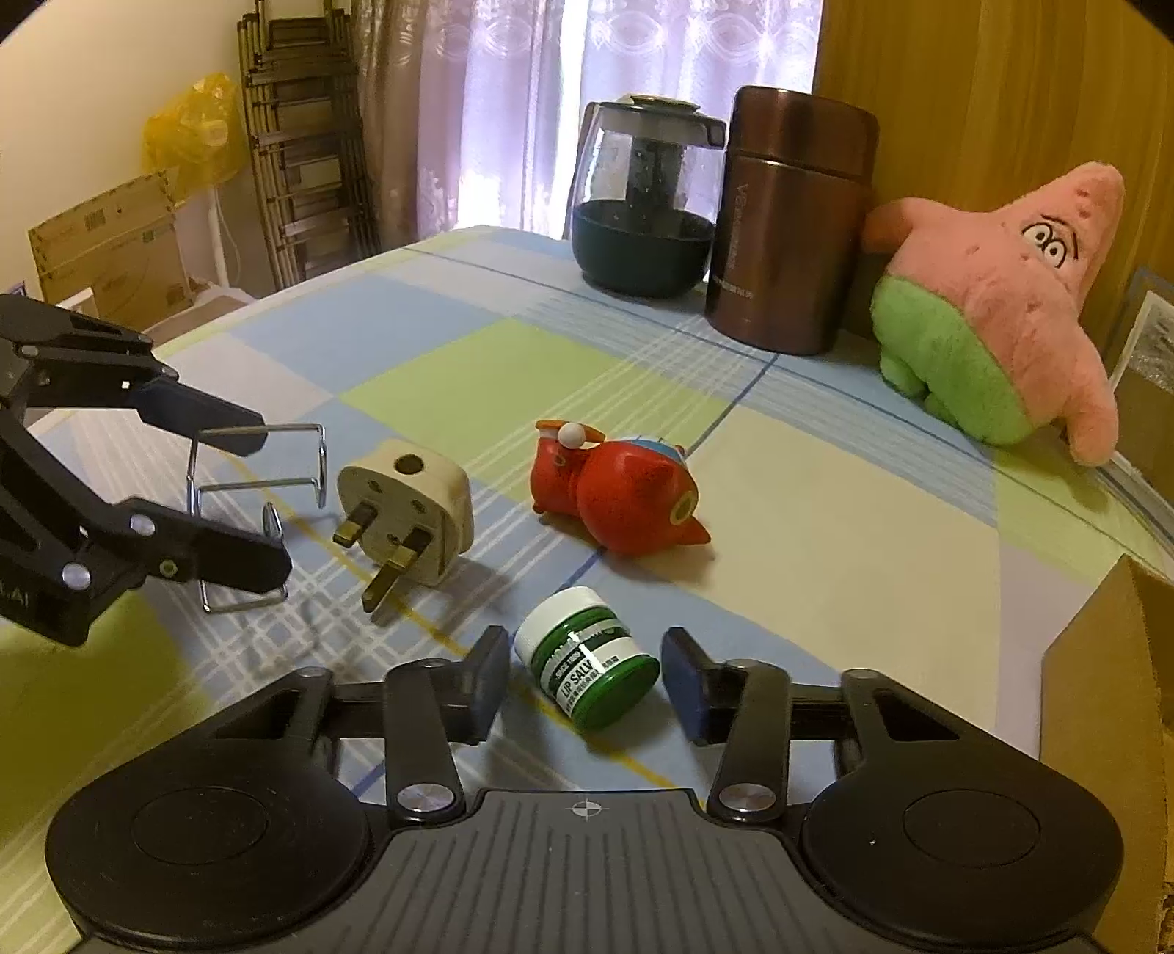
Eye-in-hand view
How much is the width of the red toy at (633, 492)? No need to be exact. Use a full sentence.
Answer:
The estimated width of the red toy at (633, 492) is 4 centimetres.
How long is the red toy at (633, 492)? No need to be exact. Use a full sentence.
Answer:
Measured end to end, the red toy at (633, 492) is approximately 6 centimetres.
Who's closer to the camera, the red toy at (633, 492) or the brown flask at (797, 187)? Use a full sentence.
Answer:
Comparing the red toy at (633, 492) and the brown flask at (797, 187), the smaller distance from the camera belongs to the red toy.
